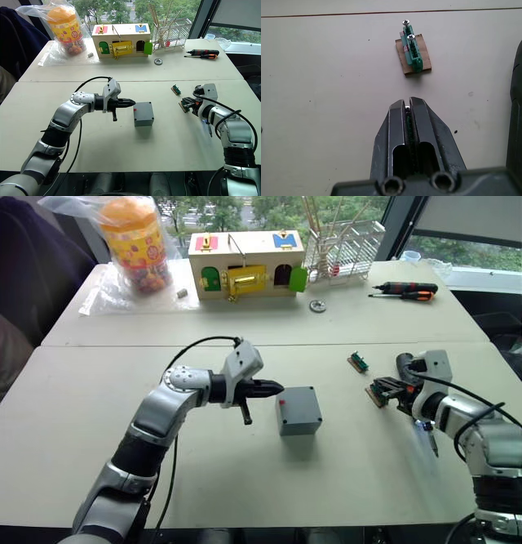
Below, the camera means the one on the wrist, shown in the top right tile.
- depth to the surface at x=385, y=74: 144 millimeters
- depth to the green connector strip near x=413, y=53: 136 millimeters
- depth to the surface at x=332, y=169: 102 millimeters
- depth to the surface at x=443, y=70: 137 millimeters
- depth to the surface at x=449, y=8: 175 millimeters
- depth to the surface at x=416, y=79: 138 millimeters
